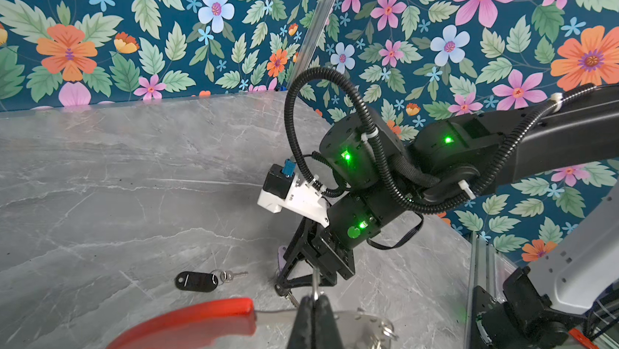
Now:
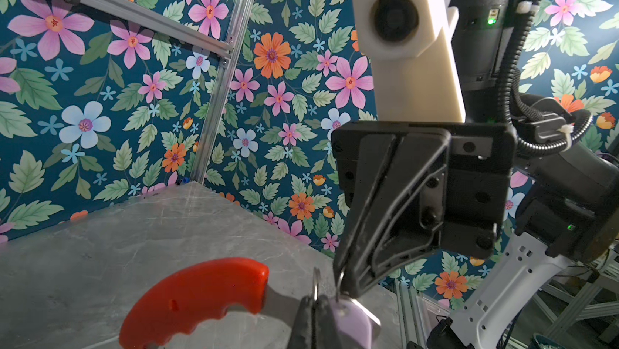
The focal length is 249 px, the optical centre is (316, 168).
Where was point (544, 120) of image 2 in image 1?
moved
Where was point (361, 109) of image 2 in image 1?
[487, 28]
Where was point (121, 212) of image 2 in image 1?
[234, 99]
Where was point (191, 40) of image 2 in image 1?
out of view
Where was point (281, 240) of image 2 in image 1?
hidden
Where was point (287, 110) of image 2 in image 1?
[394, 25]
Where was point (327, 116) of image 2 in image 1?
[440, 34]
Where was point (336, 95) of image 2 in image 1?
[459, 8]
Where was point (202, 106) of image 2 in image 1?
[308, 13]
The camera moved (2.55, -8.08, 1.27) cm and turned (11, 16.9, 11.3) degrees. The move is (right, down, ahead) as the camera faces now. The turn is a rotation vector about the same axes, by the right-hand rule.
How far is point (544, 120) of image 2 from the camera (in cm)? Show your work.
Same point in image 1: it moved, so can't triangulate
Depth ≈ 20.0 cm
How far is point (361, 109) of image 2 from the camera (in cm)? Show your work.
Same point in image 1: (487, 28)
Lens distortion: small, but non-square pixels can throw off triangulation
Depth ≈ 70.7 cm
